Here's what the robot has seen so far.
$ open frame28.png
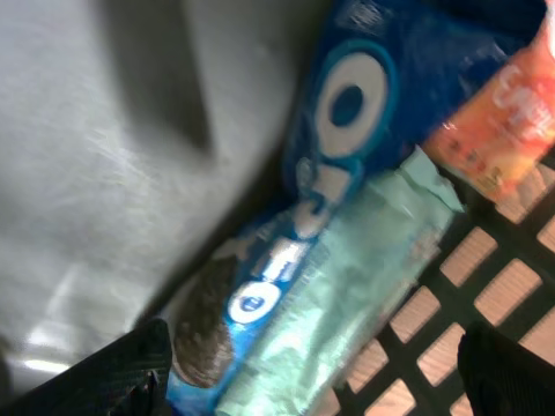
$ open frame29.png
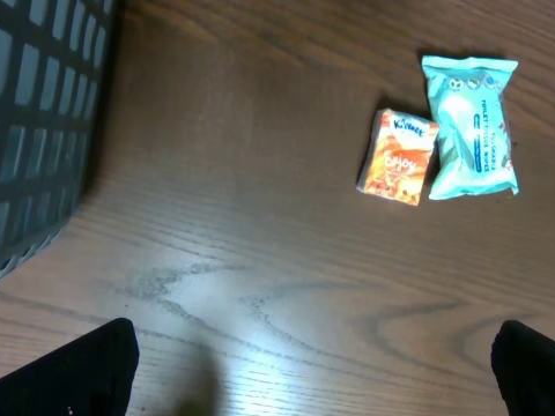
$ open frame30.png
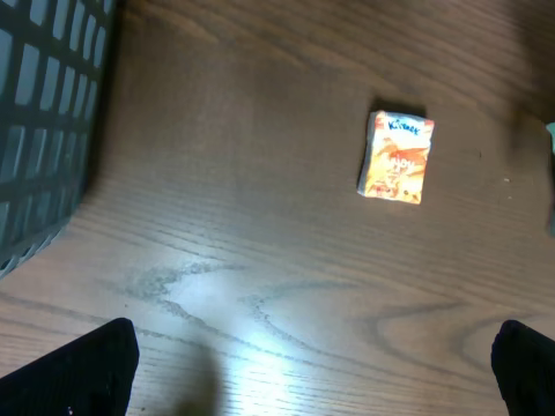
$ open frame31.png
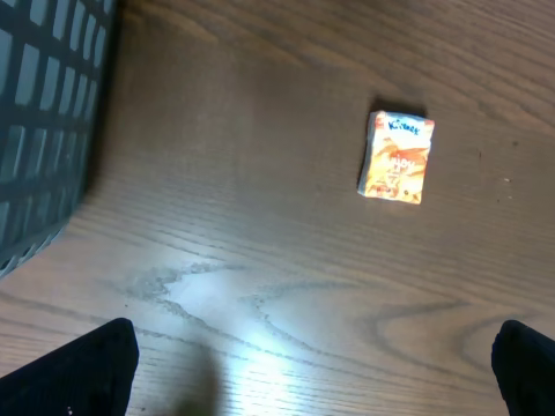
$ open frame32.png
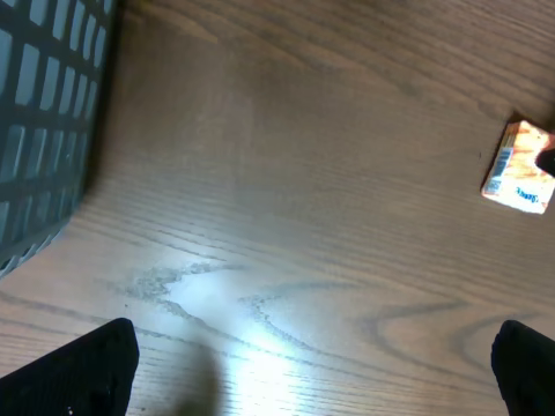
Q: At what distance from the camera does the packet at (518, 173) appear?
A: The depth is 32.2 centimetres.
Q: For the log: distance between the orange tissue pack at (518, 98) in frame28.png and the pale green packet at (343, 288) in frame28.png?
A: Roughly 8.7 centimetres.
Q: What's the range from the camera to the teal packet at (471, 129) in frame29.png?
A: 29.7 centimetres from the camera.
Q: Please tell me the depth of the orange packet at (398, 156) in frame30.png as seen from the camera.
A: Its depth is about 30.4 centimetres.
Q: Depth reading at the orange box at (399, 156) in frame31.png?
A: About 30.4 centimetres from the camera.
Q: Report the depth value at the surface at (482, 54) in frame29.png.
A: The surface at (482, 54) in frame29.png sits about 32.8 centimetres away.
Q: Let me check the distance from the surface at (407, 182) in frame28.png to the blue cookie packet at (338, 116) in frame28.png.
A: Straight line: 2.8 centimetres.
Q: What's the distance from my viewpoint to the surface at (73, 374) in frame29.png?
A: It's 7.9 centimetres away.
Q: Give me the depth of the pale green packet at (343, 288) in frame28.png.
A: The depth is 12.2 centimetres.
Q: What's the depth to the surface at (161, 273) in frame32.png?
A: It's about 33.3 centimetres away.
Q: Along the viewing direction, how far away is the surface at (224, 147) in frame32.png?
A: Close to 32.4 centimetres.
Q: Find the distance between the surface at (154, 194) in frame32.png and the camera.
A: About 32.5 centimetres from the camera.
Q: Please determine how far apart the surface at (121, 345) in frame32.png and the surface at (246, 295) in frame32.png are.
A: Roughly 24.6 centimetres.
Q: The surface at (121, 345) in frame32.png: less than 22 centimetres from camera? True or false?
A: true
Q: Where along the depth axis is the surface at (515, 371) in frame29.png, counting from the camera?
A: Roughly 8.1 centimetres.
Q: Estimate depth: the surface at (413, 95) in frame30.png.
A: Looks like 32.9 centimetres.
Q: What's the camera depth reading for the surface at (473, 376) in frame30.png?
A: Around 36.7 centimetres.
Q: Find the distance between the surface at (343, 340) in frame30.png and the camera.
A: Close to 35.2 centimetres.
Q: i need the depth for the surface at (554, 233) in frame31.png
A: Around 35.5 centimetres.
